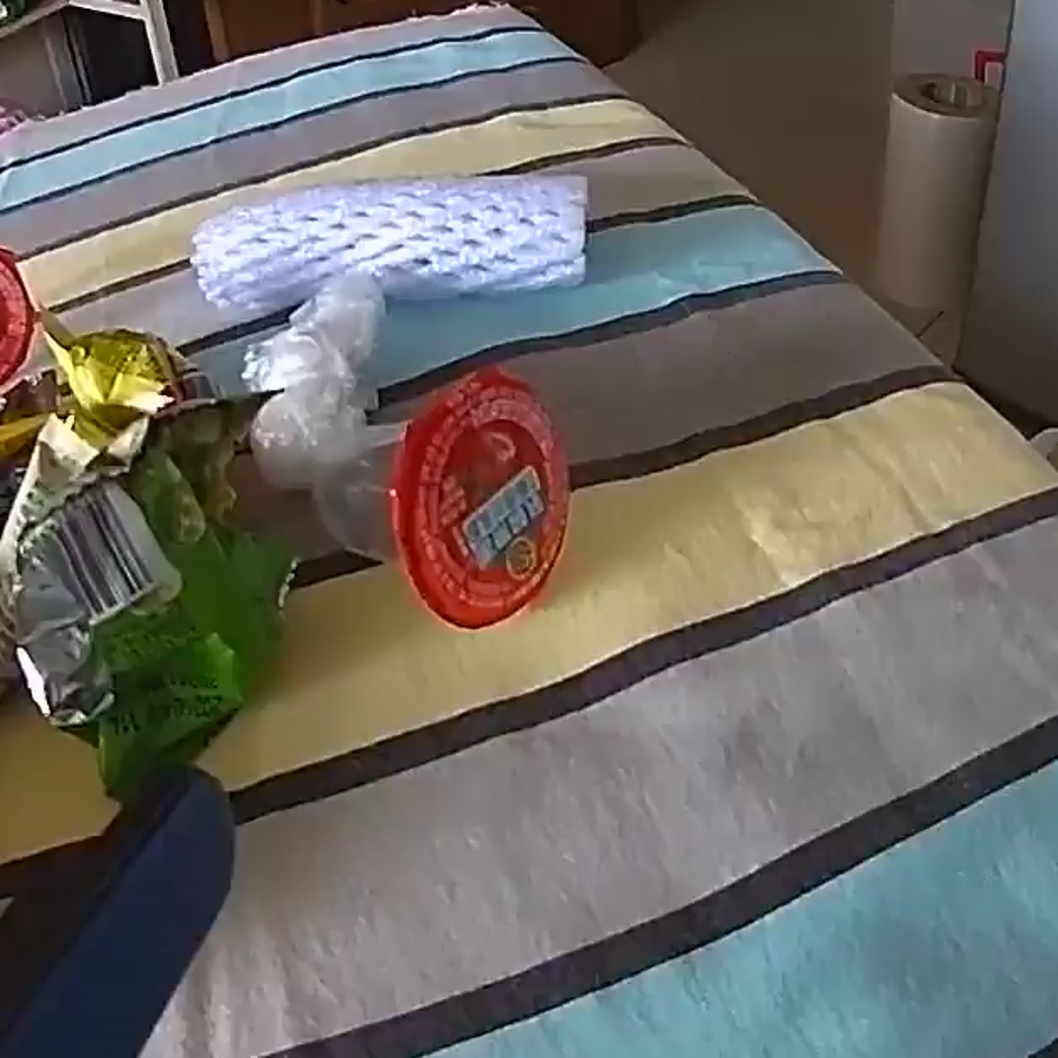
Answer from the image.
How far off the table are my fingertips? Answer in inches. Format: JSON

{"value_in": 1.7}

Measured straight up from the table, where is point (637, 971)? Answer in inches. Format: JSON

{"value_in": 0.0}

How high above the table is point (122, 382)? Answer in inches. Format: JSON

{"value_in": 0.9}

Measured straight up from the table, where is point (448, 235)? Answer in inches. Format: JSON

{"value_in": 0.9}

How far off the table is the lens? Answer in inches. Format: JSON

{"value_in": 6.2}

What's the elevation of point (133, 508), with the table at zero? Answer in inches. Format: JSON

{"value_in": 2.2}

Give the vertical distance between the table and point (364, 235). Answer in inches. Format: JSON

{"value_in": 0.9}

